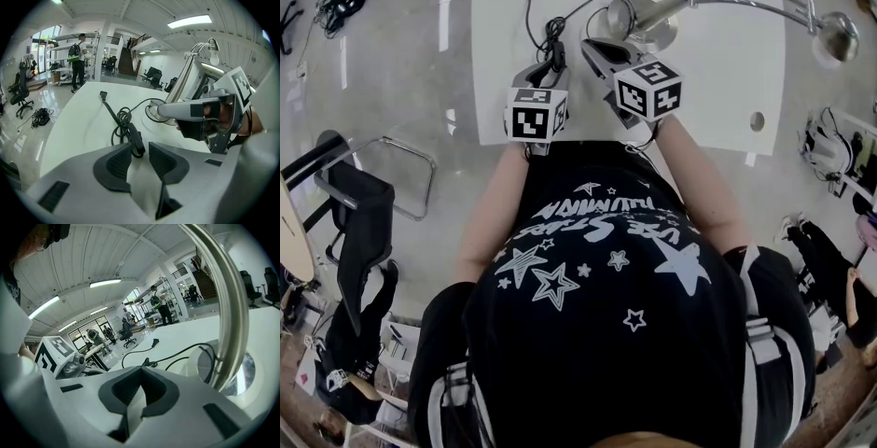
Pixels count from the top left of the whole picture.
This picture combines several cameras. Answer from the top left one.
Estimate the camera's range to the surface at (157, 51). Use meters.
3.491
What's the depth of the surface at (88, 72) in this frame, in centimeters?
184.9
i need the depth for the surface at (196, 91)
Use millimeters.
3989
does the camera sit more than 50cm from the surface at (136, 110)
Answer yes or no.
no
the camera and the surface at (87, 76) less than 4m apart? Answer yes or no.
yes
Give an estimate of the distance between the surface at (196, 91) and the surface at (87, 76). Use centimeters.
654.0
